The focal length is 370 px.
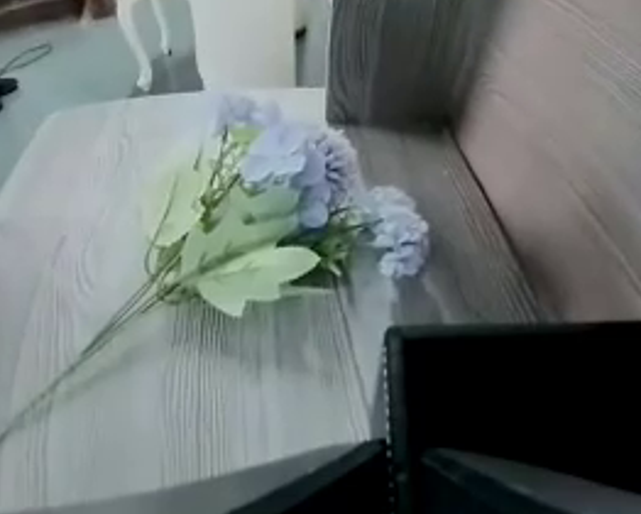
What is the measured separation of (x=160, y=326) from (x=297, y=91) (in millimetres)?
302

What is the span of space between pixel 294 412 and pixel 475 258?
0.570ft

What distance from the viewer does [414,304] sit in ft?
0.801

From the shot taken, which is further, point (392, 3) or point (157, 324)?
point (392, 3)

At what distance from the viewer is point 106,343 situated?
0.231m

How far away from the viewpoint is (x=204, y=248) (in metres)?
0.215

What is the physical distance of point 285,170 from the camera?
0.664ft

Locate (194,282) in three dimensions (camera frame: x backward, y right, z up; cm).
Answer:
(-21.8, -7.4, -1.5)

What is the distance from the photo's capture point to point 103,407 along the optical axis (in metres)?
0.206

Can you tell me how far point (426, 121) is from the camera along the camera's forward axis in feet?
1.201

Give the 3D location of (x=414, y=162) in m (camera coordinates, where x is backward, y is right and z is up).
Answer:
(-0.336, 0.086, 0.090)

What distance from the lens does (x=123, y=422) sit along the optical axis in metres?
0.201

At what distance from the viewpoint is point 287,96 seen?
0.406 metres

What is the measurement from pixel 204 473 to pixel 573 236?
0.268 meters

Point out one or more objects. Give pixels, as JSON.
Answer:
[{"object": "black box", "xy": [549, 409]}]

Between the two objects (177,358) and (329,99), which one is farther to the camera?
(329,99)

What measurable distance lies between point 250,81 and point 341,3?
917 mm

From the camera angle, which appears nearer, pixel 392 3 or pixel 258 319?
pixel 258 319
